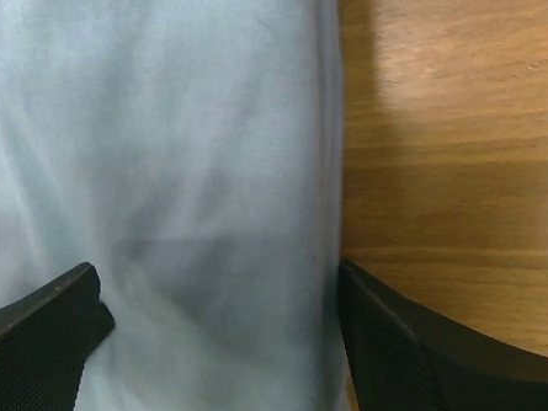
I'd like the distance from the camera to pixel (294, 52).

12.4 cm

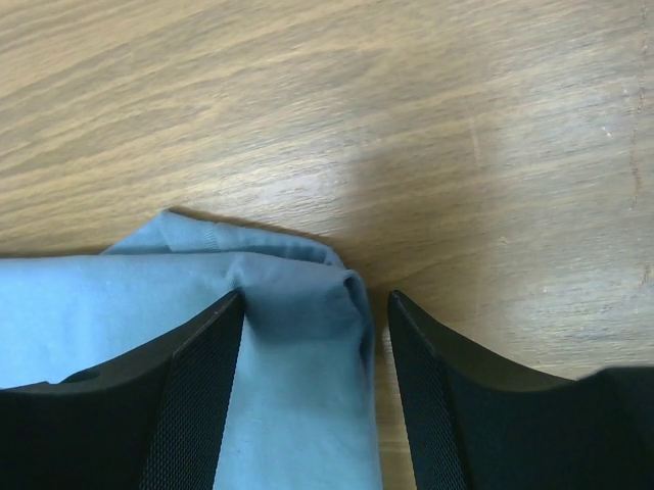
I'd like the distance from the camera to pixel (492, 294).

14.1 cm

